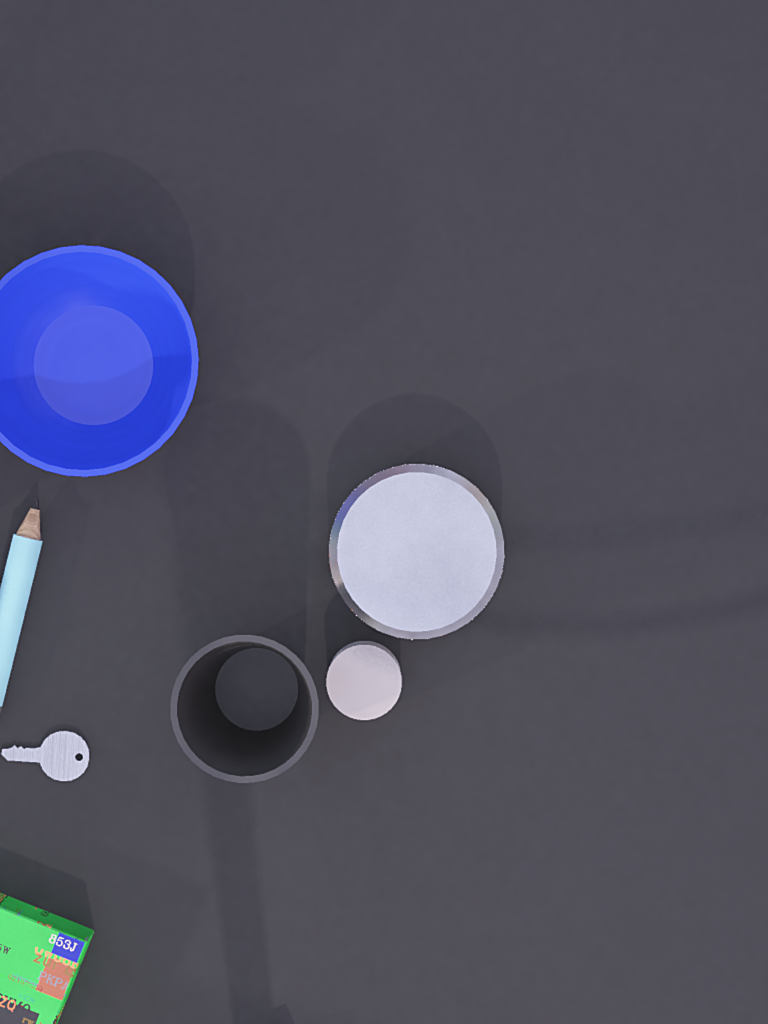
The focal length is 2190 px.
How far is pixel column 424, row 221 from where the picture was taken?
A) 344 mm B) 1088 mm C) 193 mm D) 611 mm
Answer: B
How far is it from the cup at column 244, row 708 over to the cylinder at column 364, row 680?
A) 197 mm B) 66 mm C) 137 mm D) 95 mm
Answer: B
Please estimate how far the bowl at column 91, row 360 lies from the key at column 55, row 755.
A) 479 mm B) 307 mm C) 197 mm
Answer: C
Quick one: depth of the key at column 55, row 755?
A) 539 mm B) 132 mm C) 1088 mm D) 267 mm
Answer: C
